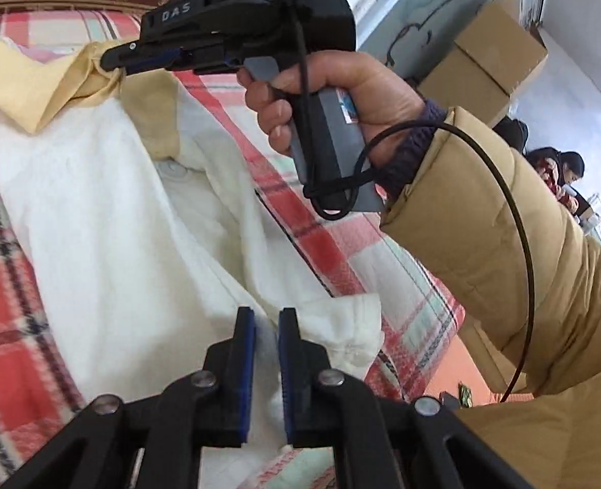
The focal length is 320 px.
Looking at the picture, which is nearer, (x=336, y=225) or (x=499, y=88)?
(x=336, y=225)

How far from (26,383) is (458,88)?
1.395m

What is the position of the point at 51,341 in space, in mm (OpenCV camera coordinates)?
(-129, 52, 122)

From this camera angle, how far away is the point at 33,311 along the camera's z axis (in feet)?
0.402

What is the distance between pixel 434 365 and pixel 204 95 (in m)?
0.353

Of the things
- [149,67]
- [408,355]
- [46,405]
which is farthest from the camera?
[408,355]

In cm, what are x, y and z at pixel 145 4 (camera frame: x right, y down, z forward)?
(-21.4, -35.3, 31.9)

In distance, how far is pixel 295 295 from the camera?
0.214 metres

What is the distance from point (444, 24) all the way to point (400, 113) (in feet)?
3.798

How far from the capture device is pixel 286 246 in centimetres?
23.7

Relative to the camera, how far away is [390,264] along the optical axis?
31.0cm

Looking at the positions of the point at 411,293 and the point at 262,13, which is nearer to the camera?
the point at 262,13

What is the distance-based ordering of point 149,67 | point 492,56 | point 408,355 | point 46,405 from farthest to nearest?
point 492,56 → point 408,355 → point 149,67 → point 46,405

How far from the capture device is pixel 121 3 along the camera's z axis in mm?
291

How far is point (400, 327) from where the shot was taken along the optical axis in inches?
10.49

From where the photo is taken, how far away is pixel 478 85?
985 millimetres

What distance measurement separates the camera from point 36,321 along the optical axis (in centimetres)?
12.1

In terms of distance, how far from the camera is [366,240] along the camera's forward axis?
0.307 meters

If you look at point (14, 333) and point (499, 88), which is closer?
point (14, 333)

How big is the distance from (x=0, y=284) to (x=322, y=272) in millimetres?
225

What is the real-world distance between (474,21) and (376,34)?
541 mm

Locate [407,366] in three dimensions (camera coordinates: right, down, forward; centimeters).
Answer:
(9.4, 10.3, 24.6)

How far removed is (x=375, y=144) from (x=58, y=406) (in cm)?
22.4
